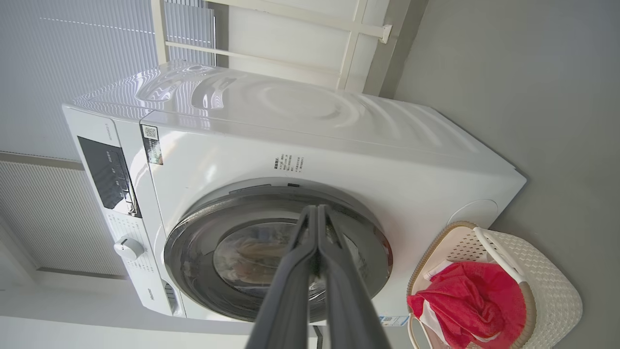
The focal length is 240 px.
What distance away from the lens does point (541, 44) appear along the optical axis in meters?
0.429

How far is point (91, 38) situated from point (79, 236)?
1350mm

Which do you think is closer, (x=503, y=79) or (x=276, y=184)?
(x=276, y=184)

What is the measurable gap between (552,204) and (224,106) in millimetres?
608

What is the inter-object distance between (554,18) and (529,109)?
6.49 inches

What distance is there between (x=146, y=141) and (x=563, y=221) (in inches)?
26.89

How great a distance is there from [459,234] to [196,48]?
3.962 ft

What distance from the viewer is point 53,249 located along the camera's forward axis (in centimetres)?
166.6

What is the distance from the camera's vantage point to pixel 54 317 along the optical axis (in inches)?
61.33

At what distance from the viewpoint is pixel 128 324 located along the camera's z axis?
1643 millimetres

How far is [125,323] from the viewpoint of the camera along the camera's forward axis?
1.640m

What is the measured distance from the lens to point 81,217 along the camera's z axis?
1516 millimetres

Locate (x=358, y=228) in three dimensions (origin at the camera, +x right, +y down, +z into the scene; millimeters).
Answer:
(90, 99, 426)

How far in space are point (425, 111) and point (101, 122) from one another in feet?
2.425

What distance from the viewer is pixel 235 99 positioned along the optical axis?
1.648 feet

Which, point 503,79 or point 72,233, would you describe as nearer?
point 503,79

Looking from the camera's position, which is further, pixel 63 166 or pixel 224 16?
pixel 63 166

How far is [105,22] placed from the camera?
995 millimetres

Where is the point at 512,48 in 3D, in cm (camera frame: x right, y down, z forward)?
(44.0, -27.0, 49.5)

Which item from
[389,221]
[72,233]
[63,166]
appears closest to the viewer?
[389,221]

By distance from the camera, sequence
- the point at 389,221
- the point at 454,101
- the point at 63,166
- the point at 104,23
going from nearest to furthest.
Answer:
the point at 389,221
the point at 454,101
the point at 104,23
the point at 63,166

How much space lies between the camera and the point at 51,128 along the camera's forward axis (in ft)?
4.022

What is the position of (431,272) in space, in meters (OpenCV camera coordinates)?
(0.270, 0.219, 0.517)
